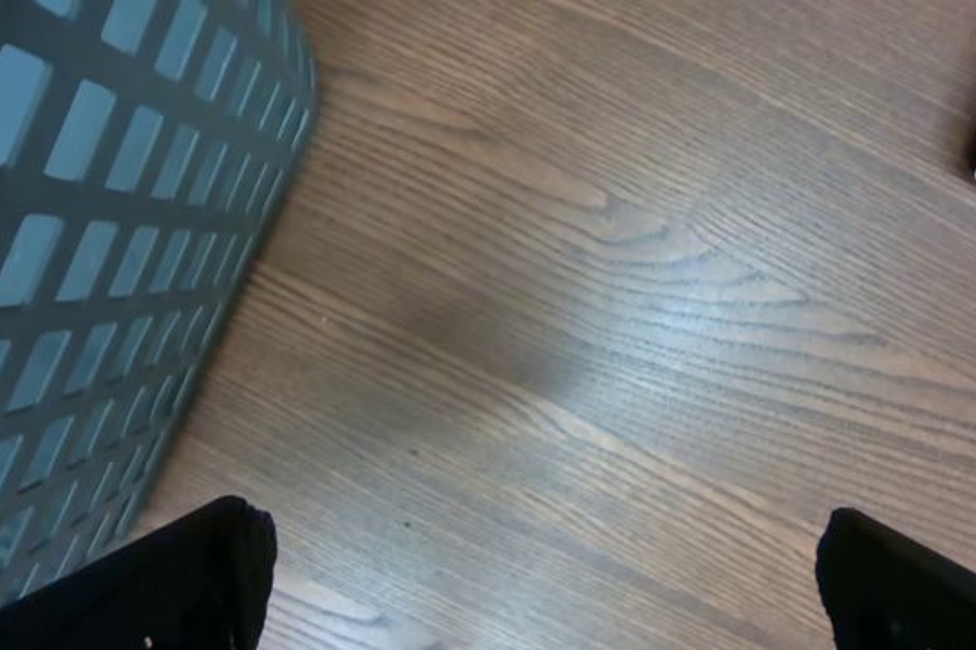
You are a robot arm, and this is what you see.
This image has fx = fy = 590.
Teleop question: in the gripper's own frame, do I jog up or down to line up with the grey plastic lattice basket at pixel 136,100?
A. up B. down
A. up

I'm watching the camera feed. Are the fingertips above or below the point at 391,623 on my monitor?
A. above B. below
A. above

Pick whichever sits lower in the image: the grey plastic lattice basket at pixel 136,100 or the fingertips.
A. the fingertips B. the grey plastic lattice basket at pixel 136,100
A. the fingertips

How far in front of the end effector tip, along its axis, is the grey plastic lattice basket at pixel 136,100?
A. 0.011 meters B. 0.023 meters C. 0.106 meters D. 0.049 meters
C. 0.106 meters

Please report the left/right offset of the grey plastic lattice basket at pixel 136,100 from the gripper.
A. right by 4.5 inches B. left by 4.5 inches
B. left by 4.5 inches

